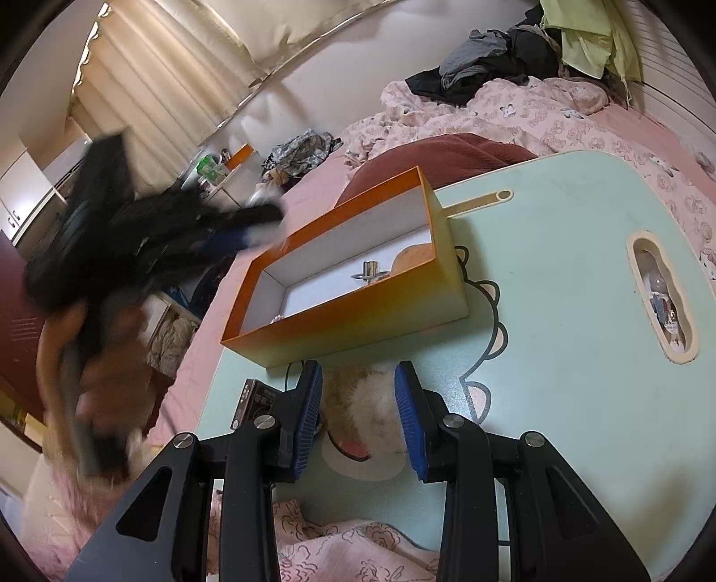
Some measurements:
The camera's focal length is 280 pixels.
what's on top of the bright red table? the table is mint green, not red; there's an open box on it
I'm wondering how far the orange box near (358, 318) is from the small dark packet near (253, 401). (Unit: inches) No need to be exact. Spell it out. five inches
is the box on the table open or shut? open
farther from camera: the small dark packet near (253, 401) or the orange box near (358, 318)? the small dark packet
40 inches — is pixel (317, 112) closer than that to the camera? no
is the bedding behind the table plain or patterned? patterned
